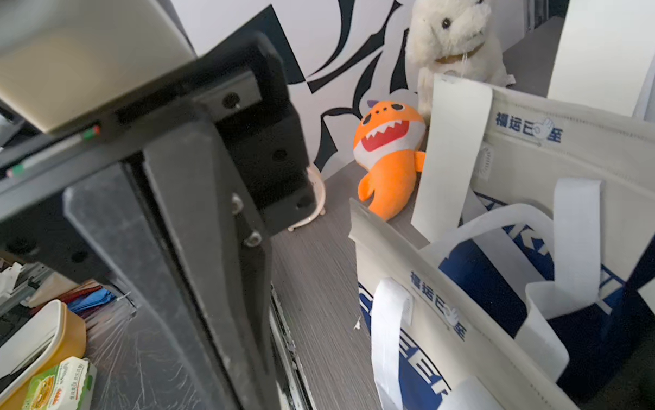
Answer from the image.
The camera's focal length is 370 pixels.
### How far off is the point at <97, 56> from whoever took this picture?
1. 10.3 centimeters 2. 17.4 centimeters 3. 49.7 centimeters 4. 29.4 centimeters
1.

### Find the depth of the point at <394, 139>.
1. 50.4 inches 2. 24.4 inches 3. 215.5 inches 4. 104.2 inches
2.

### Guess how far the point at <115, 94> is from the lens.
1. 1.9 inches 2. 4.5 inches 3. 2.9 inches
2.

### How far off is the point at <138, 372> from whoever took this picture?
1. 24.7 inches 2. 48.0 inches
1.

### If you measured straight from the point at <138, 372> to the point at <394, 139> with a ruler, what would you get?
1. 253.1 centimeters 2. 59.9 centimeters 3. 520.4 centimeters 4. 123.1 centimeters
2.

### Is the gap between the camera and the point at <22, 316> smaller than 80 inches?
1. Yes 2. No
1.

